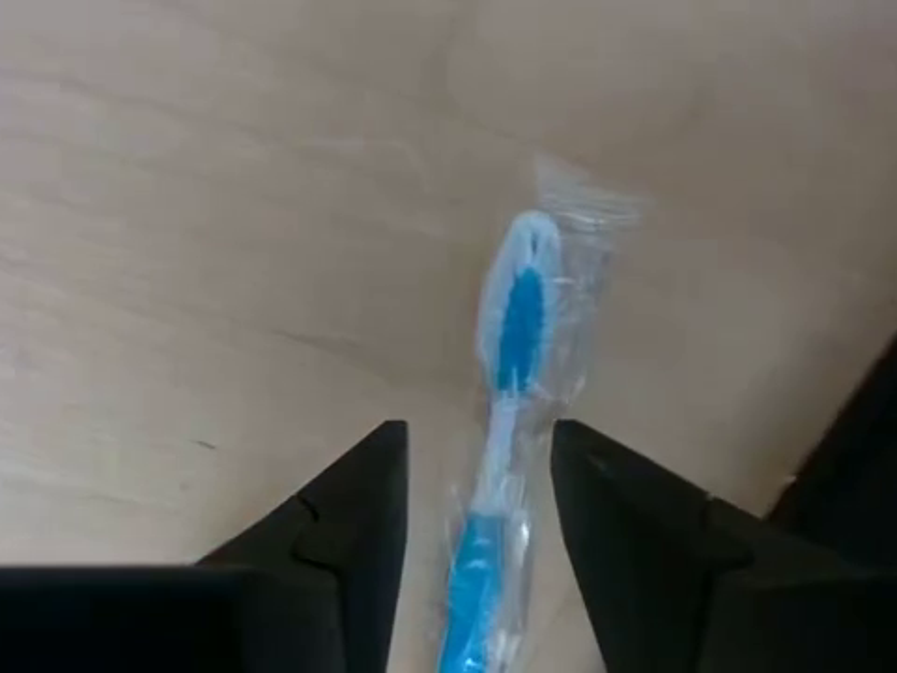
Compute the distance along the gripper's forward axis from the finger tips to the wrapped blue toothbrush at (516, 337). around 1.9cm
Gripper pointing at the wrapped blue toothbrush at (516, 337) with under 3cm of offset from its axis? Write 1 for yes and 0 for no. 1
